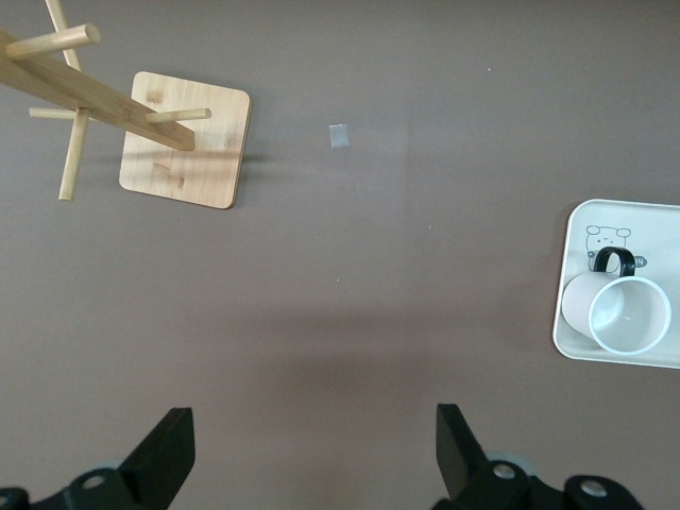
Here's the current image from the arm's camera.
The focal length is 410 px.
- Please report the distance between the lens and the surface at (x=461, y=105). Use centimeters. Round it. Don't use digits.
- Fifty-five centimetres.
- Please report the distance between the lens and the cup at (x=628, y=317). Use centimeters. Round it. Don't use digits.
- Fifty-five centimetres.
- Please report the distance between the lens and the tray at (x=659, y=221). Use centimeters. Round it. Don't use digits.
- Fifty-five centimetres.
- Please report the distance between the lens and the surface at (x=393, y=480). Use centimeters. Round it. Don't use digits.
- Sixty centimetres.
- Please report the distance between the lens and the surface at (x=439, y=192). Use centimeters. Round it. Don't use digits.
- Fifty-six centimetres.
